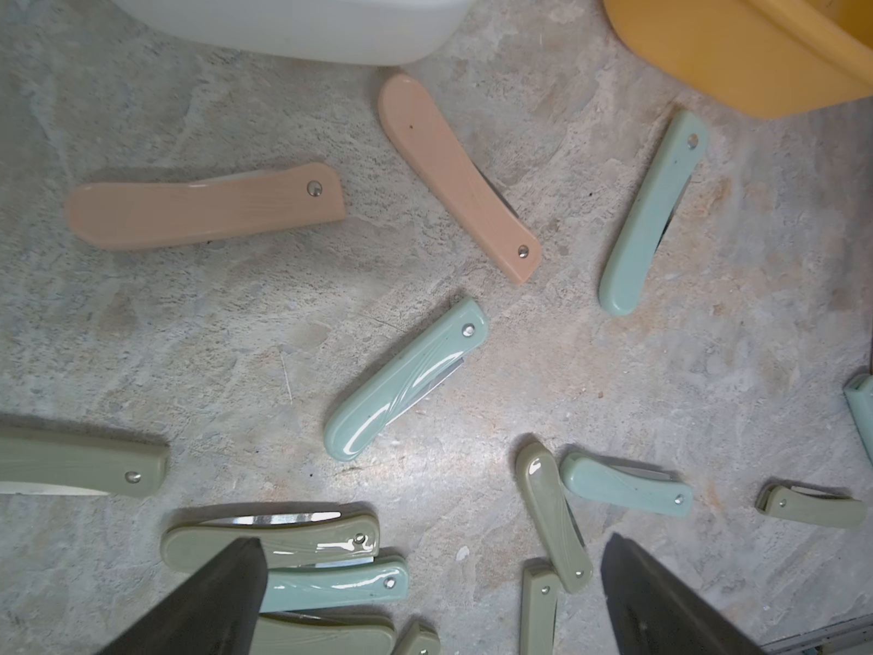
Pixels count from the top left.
### does the tool need to go right to center on the rounded yellow plastic storage box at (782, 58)
Answer yes or no.
Yes

### Give the along-axis distance from the fingertip plane to the teal fruit knife at (429, 360). Roughly is fine. Reply in plain English.
Looks like 90 mm.

### To line the tool tip up with the rounded yellow plastic storage box, do you move up or down in the image? Reply in plain English.
In the picture, up.

### What distance along the pointing axis separates the jaws from the rounded yellow plastic storage box? Roughly is fine. Reply in plain English.
Around 108 mm forward.

### Estimate the sideways and vertical offset of the teal fruit knife at (429, 360) from the gripper's line of sight. Roughly is fine. Reply in plain English.
Adjust 4 mm to the left and 2 mm up.

